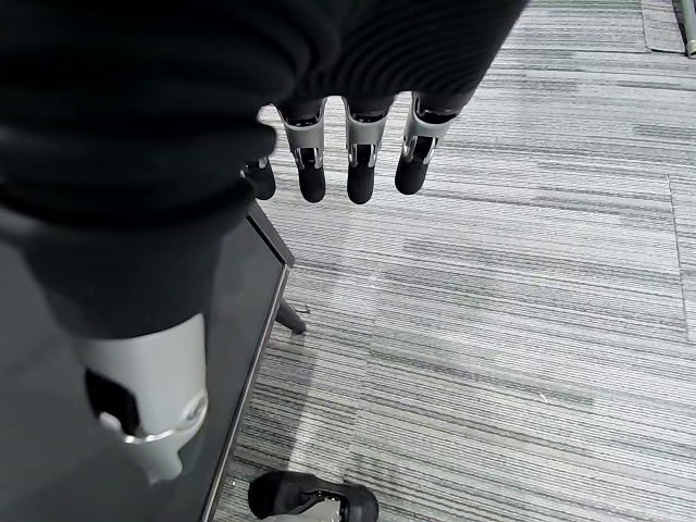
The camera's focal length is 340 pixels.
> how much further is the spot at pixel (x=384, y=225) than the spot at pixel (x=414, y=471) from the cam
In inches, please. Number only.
6.5
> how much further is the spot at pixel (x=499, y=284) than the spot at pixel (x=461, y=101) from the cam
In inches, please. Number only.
19.6
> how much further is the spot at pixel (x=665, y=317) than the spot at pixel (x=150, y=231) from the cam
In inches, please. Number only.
18.3
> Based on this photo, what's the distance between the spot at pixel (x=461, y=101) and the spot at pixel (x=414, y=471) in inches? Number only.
21.7
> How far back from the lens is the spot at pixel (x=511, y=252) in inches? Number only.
24.1
